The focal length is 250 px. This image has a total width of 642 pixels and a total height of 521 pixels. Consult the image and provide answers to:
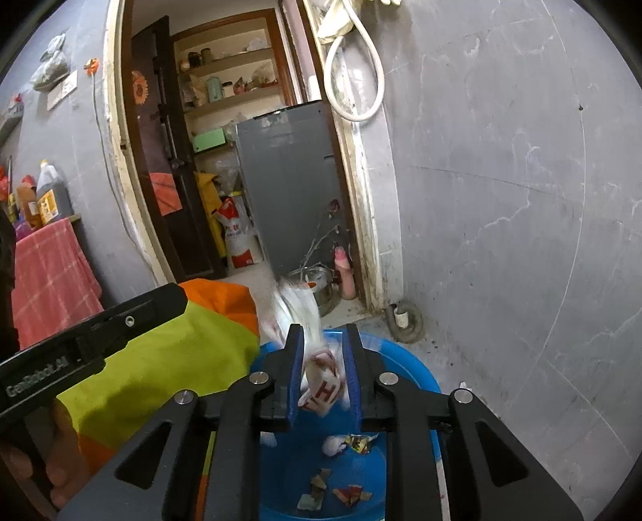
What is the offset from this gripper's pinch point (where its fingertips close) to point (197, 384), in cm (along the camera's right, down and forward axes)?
(-11.4, 7.2, 6.1)

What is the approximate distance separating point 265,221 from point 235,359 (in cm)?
89.3

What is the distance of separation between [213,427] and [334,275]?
3.297ft

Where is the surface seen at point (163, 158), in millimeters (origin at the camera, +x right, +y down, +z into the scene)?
(-938, -658, 1171)

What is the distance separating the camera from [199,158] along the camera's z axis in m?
1.533

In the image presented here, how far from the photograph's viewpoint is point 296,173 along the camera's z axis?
3.367 feet

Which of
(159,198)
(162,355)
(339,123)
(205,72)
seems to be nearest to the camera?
(162,355)

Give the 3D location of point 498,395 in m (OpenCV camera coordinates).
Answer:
(0.462, 0.330, 0.441)

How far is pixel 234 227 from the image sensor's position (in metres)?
1.542

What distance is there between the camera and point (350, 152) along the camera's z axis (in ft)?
2.289

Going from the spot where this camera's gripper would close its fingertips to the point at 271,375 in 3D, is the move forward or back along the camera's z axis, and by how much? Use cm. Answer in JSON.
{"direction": "back", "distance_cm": 4.9}

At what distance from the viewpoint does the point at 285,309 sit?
130 millimetres

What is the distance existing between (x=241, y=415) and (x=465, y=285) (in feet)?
2.051

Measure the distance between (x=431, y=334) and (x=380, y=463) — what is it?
20.90 inches

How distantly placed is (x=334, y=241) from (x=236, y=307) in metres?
0.821

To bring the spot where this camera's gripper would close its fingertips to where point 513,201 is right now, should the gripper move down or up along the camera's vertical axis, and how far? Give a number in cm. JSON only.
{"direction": "up", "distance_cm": 15.4}

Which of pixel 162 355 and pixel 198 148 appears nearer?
pixel 162 355

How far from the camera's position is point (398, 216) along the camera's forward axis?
794 mm

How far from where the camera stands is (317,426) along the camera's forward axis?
0.396 metres

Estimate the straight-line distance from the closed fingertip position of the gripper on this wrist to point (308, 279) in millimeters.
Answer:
960

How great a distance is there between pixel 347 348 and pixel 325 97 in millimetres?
811

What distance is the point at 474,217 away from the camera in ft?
1.476

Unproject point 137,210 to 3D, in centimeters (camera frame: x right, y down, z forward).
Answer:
(-56.2, -17.6, 59.7)

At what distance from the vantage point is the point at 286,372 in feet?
0.269

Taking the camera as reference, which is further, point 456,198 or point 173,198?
point 173,198

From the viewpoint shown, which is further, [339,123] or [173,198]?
[173,198]

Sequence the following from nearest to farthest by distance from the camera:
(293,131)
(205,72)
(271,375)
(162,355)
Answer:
1. (271,375)
2. (162,355)
3. (293,131)
4. (205,72)
